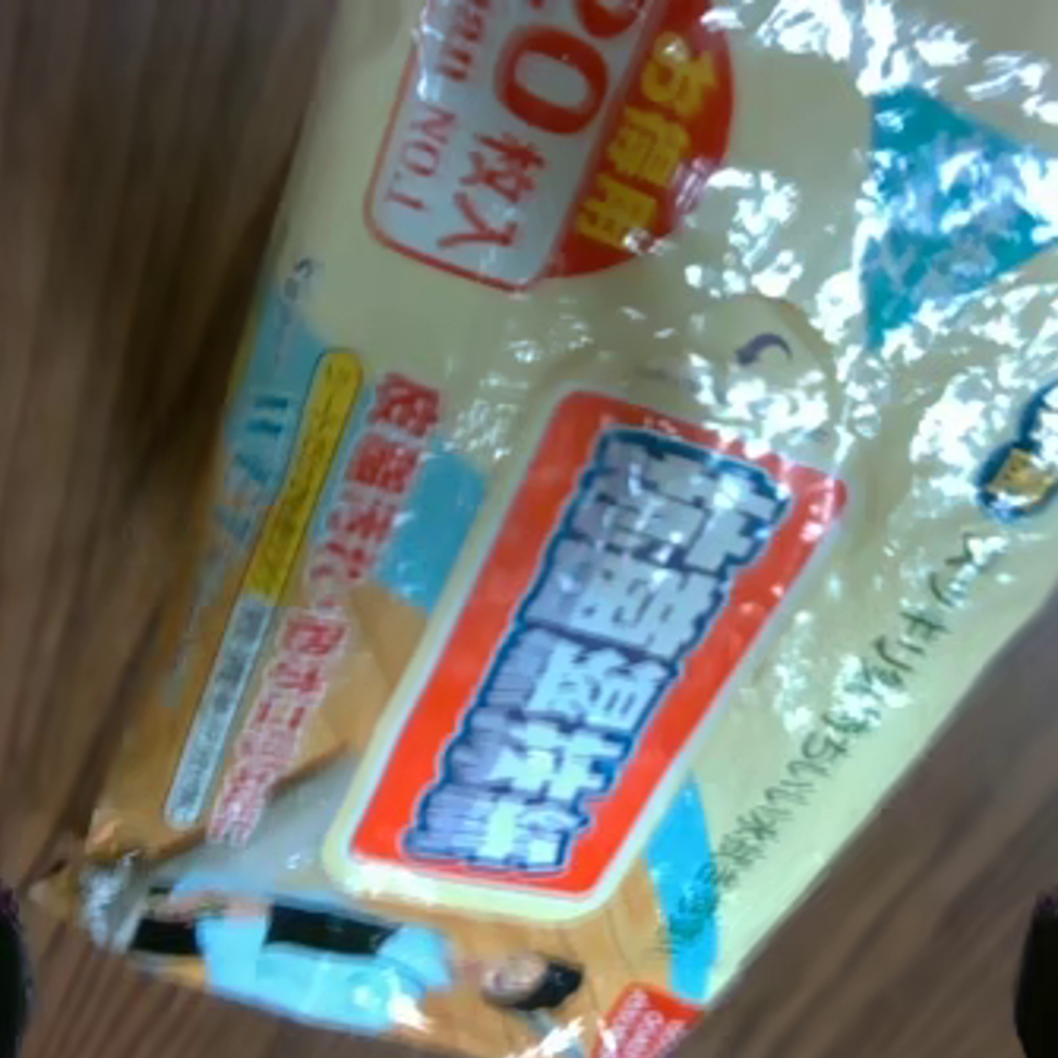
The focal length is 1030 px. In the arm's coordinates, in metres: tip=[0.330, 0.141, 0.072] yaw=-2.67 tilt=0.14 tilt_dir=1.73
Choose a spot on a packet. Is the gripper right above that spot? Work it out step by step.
Packet: pixel (769, 288)
Spot straight below the gripper: (536, 622)
Offset right in the image ~ 0.025 m
Offset up in the image ~ 0.045 m
Image right, in the arm's axes = (cos(yaw), sin(yaw)) = (cos(-2.67), sin(-2.67)) = (-0.891, -0.454)
Image up, in the arm's axes = (-sin(yaw), cos(yaw)) = (0.454, -0.891)
Move = offset right * image right + offset up * image up = 0.025 * (-0.891, -0.454) + 0.045 * (0.454, -0.891) = (-0.002, -0.051) m
New position = tip + move = (0.330, 0.141) + (-0.002, -0.051) = (0.328, 0.090) m
Distance to move = sqrt((-0.002)**2 + (-0.051)**2) = 0.051 m
Lined up (within 0.02 m)? 0.051 >= 0.02, so no
